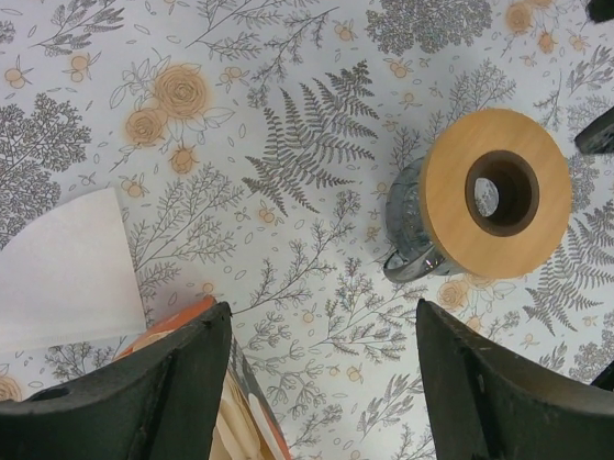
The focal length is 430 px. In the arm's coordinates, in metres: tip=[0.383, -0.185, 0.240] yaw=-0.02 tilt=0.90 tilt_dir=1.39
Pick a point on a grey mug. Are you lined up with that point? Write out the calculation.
Grey mug: at (404, 217)
Spot straight below the gripper: (272, 285)
Offset right in the image ≈ 0.104 m
Offset up in the image ≈ 0.056 m
Image right, in the arm's axes = (cos(yaw), sin(yaw)) = (cos(-0.02), sin(-0.02)) = (1.000, -0.020)
Image up, in the arm's axes = (-sin(yaw), cos(yaw)) = (0.020, 1.000)
Move = offset right × image right + offset up × image up = 0.104 × (1.000, -0.020) + 0.056 × (0.020, 1.000) = (0.105, 0.054) m
New position = tip + move = (0.383, -0.185) + (0.105, 0.054) = (0.488, -0.131) m
Distance to move = √(0.105² + 0.054²) = 0.118 m
Lined up (within 0.02 m)? 0.118 ≥ 0.02, so no
